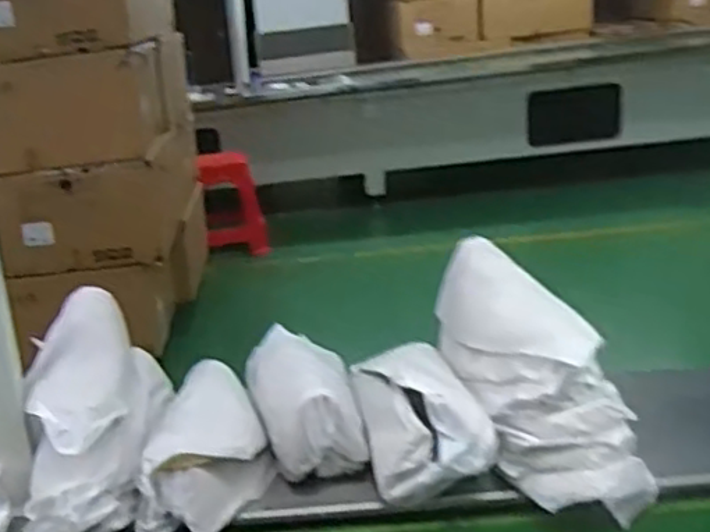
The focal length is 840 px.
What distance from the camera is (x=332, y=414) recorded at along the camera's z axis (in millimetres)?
876

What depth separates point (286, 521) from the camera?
0.905 metres

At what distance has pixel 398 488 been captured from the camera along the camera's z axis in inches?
34.31

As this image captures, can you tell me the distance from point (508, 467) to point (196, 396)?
1.109ft

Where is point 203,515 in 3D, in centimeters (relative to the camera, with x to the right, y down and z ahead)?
(-15.4, 25.4, 84.6)

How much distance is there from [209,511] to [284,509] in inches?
4.71

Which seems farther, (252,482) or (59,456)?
(252,482)

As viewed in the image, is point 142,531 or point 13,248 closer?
point 142,531

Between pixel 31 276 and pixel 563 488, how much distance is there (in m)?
1.925

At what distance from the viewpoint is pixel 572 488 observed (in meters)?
0.851

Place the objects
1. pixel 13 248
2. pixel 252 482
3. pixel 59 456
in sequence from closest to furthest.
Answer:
pixel 59 456 → pixel 252 482 → pixel 13 248

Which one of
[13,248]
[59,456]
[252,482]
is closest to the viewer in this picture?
[59,456]

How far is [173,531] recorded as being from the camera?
847 mm

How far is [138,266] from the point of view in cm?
248.2

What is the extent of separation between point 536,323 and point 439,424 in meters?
0.152

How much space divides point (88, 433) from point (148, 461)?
0.218ft

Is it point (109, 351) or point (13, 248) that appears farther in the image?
point (13, 248)

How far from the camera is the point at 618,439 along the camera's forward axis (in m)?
0.866

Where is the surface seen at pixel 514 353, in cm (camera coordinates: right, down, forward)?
(16.4, 9.0, 90.9)

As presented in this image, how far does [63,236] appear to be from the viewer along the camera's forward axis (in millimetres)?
2373

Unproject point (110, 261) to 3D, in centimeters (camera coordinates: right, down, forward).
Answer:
(-75.5, -1.4, 251.5)

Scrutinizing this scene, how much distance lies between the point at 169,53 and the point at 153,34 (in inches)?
6.23

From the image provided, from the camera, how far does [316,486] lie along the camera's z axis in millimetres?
957
